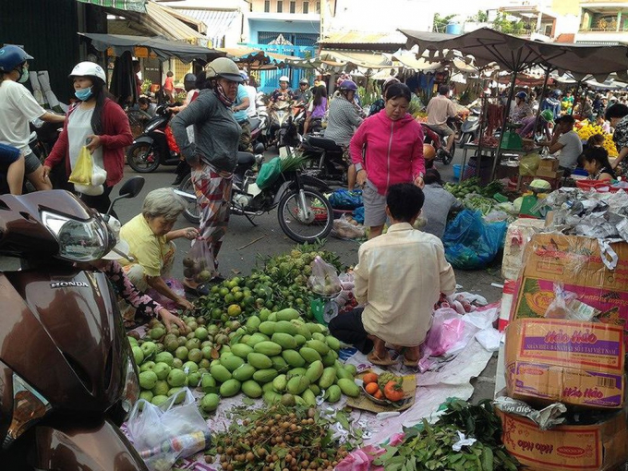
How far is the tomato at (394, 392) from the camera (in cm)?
351.4
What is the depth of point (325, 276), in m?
4.594
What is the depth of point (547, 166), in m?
8.453
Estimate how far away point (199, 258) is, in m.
5.031
